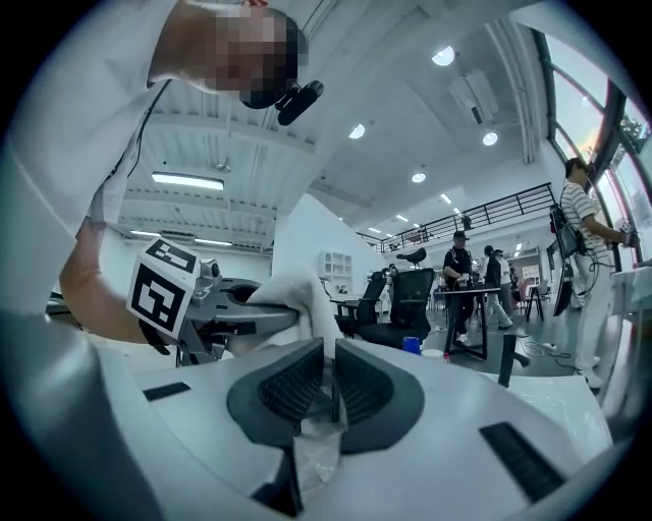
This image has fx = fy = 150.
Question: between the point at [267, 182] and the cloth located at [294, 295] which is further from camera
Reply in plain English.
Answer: Between the cloth located at [294, 295] and the point at [267, 182], the one that lies farther from the camera is the point at [267, 182].

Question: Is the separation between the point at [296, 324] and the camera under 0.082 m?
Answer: No

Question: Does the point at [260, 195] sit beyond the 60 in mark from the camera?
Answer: Yes

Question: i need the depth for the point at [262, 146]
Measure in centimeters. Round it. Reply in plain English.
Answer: Measured from the camera, the point at [262, 146] is 171 cm away.

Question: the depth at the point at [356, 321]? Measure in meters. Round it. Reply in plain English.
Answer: The camera sees the point at [356, 321] at a depth of 1.67 m.

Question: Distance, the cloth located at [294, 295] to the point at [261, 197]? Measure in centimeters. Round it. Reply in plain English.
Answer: The segment joining the cloth located at [294, 295] and the point at [261, 197] has a length of 339 cm.

